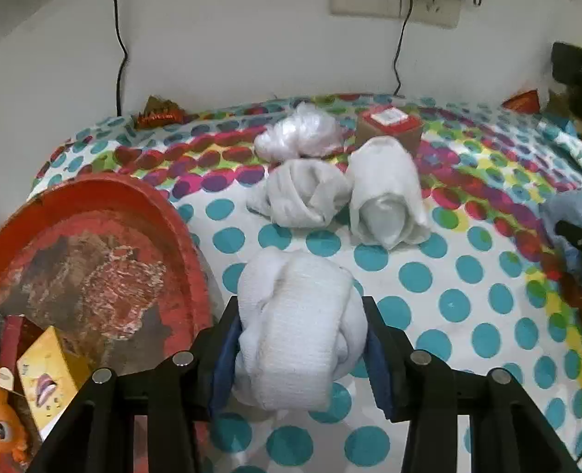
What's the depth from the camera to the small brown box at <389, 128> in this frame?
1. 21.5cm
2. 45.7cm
1
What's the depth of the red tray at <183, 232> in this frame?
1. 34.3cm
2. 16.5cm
2
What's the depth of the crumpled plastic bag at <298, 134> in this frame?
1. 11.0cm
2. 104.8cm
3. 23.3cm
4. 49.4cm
3
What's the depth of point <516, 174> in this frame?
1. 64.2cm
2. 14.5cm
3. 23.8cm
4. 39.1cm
3
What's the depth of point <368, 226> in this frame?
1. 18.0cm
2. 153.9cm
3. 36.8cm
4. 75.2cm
1
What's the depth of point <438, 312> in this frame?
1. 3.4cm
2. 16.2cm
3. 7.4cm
2
